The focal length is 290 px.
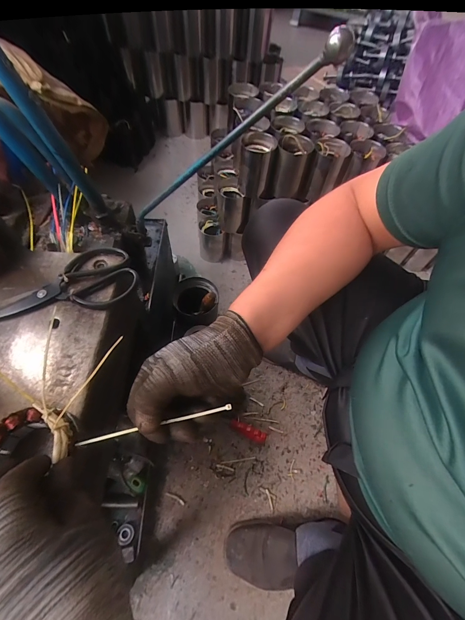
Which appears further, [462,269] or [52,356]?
[52,356]

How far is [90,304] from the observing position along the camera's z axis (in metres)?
0.37

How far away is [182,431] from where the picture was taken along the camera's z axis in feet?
0.85

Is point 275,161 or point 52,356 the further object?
point 275,161

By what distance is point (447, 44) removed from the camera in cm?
104.7

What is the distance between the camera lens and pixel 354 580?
11.93 inches

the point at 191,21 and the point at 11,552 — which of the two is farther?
the point at 191,21

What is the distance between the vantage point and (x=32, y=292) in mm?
380

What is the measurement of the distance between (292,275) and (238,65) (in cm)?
139.6

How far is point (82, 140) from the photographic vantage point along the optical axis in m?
0.92

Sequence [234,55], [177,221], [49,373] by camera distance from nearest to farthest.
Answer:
1. [49,373]
2. [177,221]
3. [234,55]

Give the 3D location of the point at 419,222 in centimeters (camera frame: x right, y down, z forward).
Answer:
(17.9, -8.4, 27.3)

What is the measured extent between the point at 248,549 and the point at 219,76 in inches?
69.34

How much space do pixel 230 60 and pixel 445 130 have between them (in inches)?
54.47

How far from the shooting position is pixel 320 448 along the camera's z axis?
71.7cm

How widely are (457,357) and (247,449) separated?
582 millimetres

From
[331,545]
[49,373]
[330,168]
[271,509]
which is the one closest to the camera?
[49,373]

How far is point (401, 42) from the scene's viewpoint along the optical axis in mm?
1143

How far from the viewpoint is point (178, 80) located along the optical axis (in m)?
1.26

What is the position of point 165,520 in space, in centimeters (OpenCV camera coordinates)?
(-14.5, 45.9, 62.2)

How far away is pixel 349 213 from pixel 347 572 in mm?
401

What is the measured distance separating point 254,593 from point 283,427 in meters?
0.32

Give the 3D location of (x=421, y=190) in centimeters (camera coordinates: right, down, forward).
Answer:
(17.5, -11.0, 26.4)
